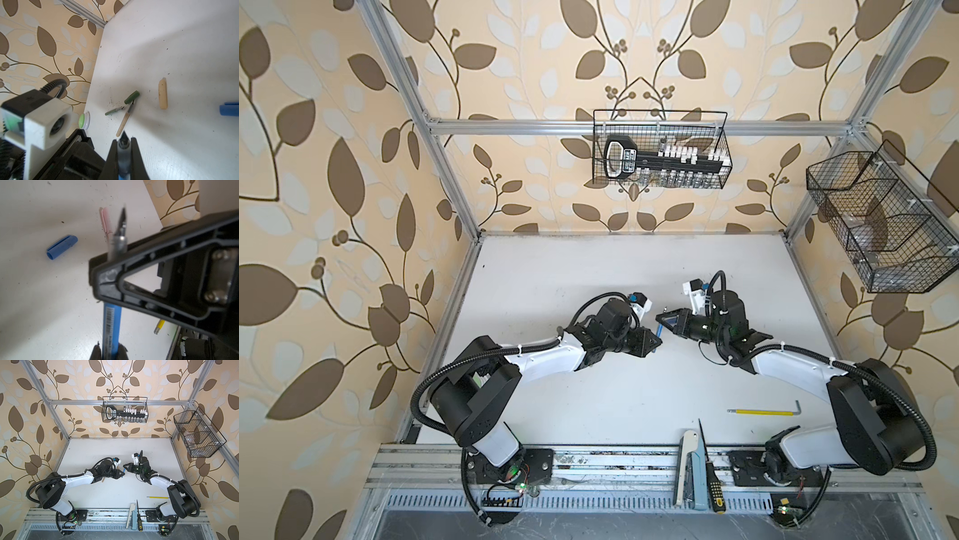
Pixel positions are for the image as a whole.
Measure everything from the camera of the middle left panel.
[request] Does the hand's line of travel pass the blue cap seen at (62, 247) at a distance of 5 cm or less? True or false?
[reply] False.
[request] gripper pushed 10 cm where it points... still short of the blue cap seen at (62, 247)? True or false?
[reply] True.
